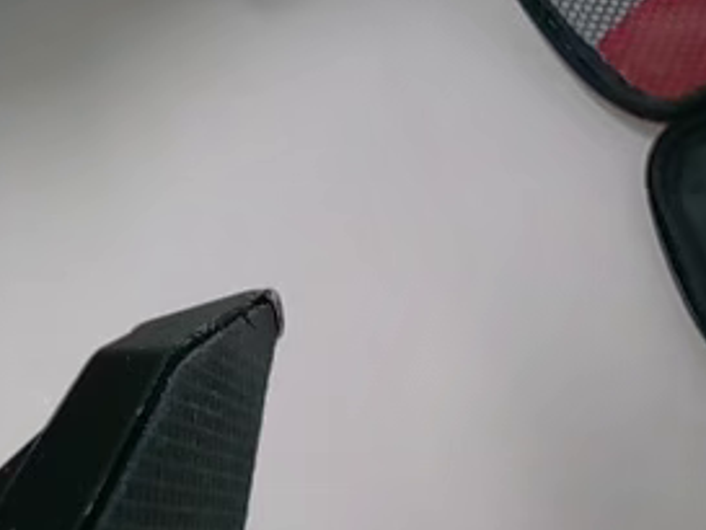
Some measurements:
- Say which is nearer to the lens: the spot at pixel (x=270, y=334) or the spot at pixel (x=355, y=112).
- the spot at pixel (x=270, y=334)
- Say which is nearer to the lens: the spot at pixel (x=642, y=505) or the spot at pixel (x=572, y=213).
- the spot at pixel (x=642, y=505)
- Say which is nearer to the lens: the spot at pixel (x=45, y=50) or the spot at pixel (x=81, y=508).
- the spot at pixel (x=81, y=508)
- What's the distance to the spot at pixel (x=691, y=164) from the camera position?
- 32.0 cm
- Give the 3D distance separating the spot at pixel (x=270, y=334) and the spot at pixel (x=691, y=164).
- 24.7 cm
